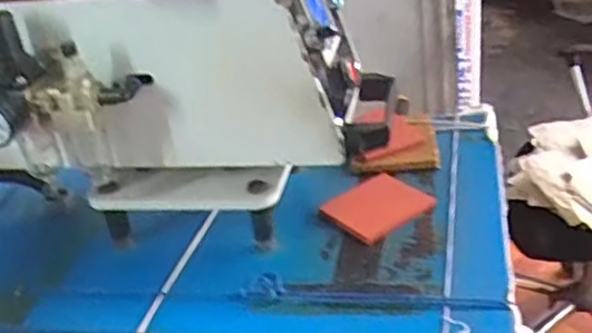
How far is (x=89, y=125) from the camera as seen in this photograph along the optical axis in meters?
0.598

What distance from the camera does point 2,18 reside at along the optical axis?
57.6cm

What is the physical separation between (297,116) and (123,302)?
0.227 meters

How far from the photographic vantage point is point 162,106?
627 millimetres

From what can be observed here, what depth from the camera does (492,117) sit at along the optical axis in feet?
2.829

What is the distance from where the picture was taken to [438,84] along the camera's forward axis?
208.6 cm

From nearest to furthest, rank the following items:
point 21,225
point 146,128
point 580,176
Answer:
1. point 146,128
2. point 21,225
3. point 580,176

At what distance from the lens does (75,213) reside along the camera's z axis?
0.803 metres

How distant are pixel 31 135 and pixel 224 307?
223mm

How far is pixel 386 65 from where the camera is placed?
81.50 inches

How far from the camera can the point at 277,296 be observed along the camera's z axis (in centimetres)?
61.2

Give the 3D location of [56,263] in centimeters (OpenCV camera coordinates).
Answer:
(-26.5, 10.7, 78.6)

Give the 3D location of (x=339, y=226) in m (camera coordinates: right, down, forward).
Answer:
(0.043, 0.060, 0.702)

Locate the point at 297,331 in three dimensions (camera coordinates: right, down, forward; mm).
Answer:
(1, 136, 580)

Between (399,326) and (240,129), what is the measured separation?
21.8 cm

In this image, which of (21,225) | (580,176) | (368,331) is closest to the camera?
(368,331)

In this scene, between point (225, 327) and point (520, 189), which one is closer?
point (225, 327)

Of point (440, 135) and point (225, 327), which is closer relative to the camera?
point (225, 327)

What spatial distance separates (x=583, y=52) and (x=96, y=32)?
1554 millimetres

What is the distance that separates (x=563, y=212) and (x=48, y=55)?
123.4 centimetres

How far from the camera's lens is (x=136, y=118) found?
0.634m

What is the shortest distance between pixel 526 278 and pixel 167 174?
1565 millimetres
